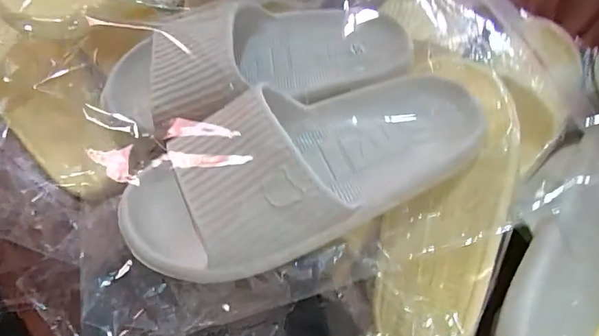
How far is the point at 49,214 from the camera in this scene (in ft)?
1.381

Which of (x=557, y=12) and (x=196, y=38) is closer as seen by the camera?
(x=196, y=38)

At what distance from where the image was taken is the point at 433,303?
1.047 ft

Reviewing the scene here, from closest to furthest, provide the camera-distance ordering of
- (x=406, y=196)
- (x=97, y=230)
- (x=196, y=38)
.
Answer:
(x=406, y=196)
(x=196, y=38)
(x=97, y=230)

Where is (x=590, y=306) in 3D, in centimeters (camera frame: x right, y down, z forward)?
(24.0, 11.4, 35.1)

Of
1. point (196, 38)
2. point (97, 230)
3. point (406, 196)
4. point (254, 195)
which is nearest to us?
point (254, 195)

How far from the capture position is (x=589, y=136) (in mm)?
403

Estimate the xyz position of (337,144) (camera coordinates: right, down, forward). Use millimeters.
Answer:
(27, -17, 306)

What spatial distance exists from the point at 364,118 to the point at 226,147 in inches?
4.19

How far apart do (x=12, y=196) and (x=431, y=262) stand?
0.396 metres

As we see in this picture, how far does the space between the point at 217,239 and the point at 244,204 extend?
0.097 ft

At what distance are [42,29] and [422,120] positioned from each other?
0.334m

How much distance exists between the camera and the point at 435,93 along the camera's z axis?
31.6 cm

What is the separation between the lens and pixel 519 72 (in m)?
0.387

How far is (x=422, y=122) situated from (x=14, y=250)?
39.6 centimetres

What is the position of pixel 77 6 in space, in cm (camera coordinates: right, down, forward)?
(-19.1, -13.9, 36.6)

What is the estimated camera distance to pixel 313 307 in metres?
0.309

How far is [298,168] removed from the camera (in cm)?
25.6

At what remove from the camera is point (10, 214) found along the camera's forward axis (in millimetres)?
418

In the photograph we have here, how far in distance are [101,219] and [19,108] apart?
142 millimetres

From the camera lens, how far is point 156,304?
0.297 meters

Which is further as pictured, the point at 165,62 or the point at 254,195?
the point at 165,62

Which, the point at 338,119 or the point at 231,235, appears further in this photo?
the point at 338,119
